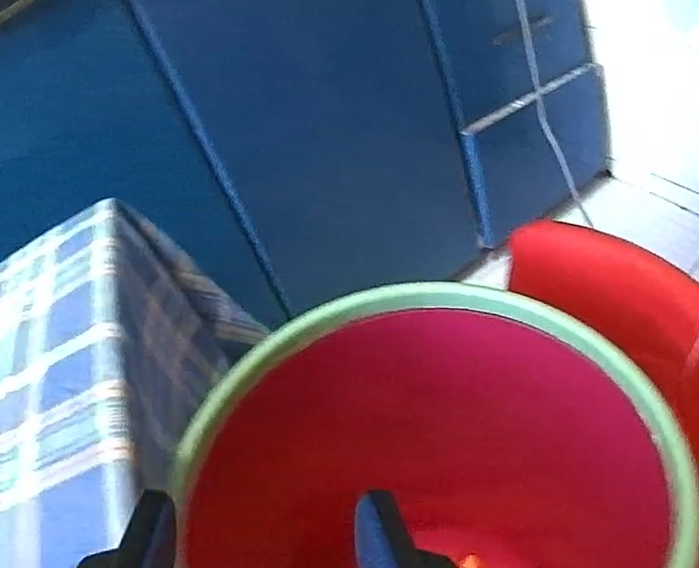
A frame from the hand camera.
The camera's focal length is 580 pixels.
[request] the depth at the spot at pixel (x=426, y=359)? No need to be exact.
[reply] 34 cm.
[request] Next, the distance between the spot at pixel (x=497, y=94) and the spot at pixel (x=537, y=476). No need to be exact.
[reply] 73 cm.
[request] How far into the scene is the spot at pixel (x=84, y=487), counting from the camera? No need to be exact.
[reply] 20 cm.
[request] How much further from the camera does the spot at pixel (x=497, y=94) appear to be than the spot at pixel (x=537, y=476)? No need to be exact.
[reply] 56 cm.
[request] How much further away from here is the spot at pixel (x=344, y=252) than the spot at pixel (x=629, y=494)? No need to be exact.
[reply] 62 cm.
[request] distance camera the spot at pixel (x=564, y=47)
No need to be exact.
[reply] 95 cm.
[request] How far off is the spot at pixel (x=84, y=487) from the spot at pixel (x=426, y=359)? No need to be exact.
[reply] 21 cm.
